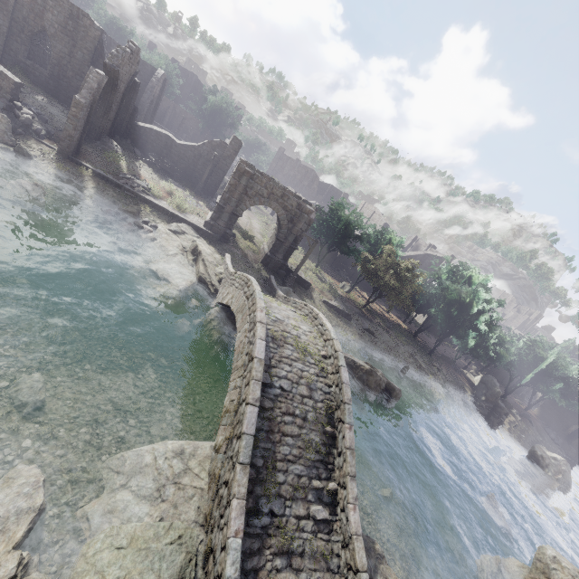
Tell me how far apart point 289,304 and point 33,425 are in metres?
12.2

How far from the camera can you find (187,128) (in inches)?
2122

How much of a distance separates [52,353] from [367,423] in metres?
17.4

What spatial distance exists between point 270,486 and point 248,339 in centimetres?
443

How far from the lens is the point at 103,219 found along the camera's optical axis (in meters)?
17.9

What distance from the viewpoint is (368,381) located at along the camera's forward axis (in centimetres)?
2030

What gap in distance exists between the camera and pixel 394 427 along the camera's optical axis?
69.5ft

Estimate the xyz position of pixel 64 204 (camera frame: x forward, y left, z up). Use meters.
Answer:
(16.95, 13.17, 4.95)

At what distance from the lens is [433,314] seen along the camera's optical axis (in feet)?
124

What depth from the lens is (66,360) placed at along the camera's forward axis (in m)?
10.2

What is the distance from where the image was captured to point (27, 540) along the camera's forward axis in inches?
230

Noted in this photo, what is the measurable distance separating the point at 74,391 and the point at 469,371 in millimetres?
52080

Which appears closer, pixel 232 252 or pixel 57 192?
pixel 57 192

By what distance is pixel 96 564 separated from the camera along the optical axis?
216 inches

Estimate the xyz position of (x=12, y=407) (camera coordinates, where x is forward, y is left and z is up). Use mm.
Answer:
(8023, 7685, -3272)

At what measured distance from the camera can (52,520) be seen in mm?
6488

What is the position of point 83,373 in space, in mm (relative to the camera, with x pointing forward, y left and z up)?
(10180, 7237, -2943)

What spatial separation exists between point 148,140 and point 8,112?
12.2 meters

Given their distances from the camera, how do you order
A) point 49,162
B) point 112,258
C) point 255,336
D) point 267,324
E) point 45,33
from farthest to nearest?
1. point 45,33
2. point 49,162
3. point 112,258
4. point 267,324
5. point 255,336

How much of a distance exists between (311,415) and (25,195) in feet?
58.4

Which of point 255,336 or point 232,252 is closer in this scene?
point 255,336

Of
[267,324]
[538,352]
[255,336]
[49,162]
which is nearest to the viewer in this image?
[255,336]

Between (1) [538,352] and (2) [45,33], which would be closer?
(2) [45,33]
